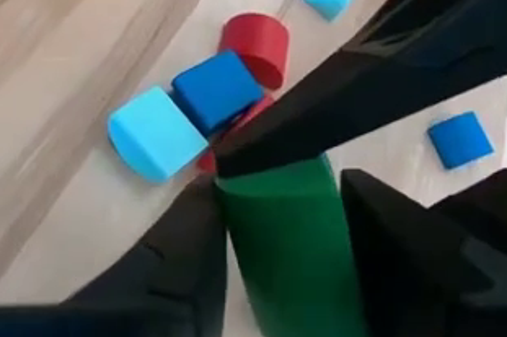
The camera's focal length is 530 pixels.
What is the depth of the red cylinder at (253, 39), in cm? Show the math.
True span ≈ 4.2 cm
Opposite edges: (232, 16), (284, 75)
Span in the image = √((284 − 232)² + (75 − 16)²) = 79 px
Distance from the camera = focal length × true span ÷ span in the image = 530 × 4.2 ÷ 79 = 28.2 cm
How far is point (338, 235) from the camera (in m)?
0.089
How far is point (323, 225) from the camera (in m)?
0.089
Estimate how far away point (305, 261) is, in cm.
8.9
